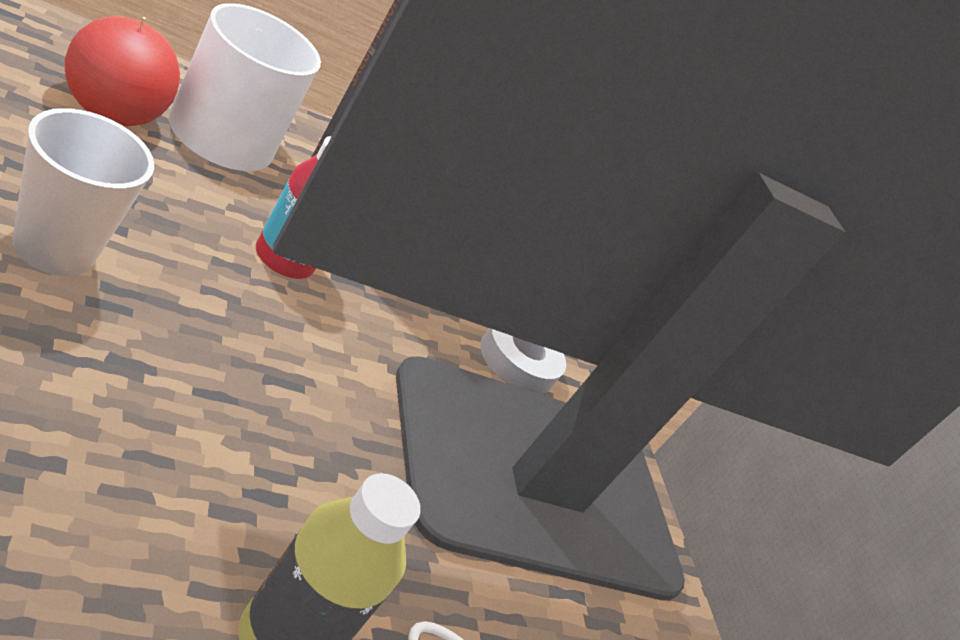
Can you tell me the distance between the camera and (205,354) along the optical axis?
64.9 cm

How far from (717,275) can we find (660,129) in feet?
0.312

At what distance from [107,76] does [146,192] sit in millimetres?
86

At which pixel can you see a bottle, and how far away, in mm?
[336,567], 463 mm

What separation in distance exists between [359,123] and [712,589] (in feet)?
2.975

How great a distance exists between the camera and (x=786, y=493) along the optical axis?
117.8cm

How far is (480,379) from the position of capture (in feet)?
2.518

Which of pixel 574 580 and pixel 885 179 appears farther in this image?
pixel 574 580

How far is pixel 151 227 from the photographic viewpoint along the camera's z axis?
2.334 feet

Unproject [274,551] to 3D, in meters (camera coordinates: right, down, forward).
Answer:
(-0.115, 0.129, 0.565)

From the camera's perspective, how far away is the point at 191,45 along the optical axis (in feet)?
7.336

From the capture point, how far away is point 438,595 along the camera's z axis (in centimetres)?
60.5

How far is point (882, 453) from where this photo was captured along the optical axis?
2.498 ft

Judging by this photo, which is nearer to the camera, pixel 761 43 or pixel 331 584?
pixel 331 584

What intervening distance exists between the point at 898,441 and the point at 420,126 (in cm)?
45.6

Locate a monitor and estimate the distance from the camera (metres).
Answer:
(649, 245), 0.596 metres

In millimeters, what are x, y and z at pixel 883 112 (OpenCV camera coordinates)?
(222, -114, 556)

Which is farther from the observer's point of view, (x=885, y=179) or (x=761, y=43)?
(x=885, y=179)

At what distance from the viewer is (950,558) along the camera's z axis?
0.973 m
